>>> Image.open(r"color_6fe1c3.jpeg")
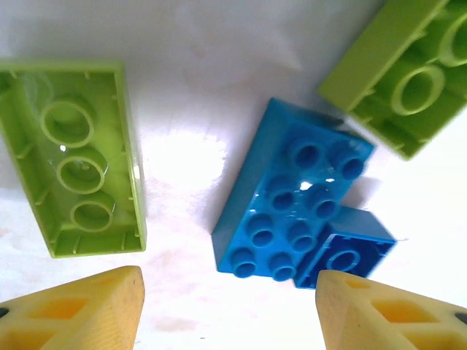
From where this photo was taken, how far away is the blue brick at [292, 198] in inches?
3.7 inches
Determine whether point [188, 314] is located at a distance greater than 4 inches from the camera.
yes
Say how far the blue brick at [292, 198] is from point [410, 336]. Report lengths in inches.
1.9 inches
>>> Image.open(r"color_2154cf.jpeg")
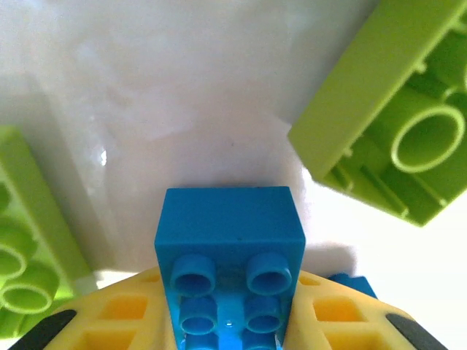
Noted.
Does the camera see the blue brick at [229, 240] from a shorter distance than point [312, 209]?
yes
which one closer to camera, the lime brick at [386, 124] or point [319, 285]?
the lime brick at [386, 124]
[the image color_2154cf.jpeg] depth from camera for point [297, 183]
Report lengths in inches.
3.2 inches
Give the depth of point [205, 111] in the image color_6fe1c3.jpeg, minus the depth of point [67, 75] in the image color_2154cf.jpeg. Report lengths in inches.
1.3 inches
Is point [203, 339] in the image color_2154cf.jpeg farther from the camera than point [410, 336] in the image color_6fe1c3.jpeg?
yes
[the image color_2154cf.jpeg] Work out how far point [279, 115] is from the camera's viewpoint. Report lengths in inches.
2.7 inches
